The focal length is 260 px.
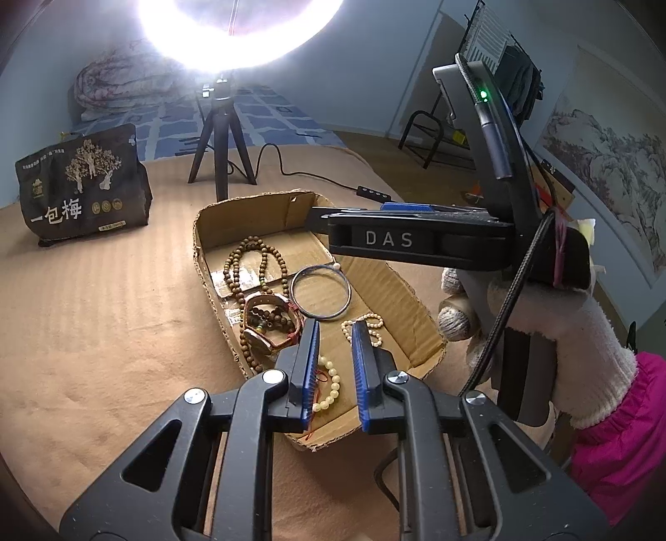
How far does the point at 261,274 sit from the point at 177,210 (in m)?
0.190

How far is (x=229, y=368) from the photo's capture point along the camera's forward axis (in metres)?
0.213

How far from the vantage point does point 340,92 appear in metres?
1.554

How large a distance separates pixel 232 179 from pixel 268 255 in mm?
215

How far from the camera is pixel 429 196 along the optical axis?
1.414m

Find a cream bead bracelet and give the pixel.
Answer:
[328,384]

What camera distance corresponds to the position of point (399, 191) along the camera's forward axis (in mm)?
1336

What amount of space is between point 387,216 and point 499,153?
5.6 cm

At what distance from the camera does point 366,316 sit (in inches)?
11.17

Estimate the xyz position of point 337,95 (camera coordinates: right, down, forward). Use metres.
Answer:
(0.024, -1.203, 1.561)

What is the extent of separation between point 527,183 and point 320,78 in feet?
5.933

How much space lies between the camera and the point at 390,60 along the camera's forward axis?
1454 mm

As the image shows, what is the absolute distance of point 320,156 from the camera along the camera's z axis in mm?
580

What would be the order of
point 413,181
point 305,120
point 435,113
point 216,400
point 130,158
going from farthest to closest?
point 435,113 > point 413,181 > point 305,120 > point 130,158 > point 216,400

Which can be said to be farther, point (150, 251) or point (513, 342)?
point (150, 251)

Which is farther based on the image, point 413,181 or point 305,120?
point 413,181

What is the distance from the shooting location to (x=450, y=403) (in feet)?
0.221

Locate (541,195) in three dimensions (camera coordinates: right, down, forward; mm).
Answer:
(1457, -473, 1318)
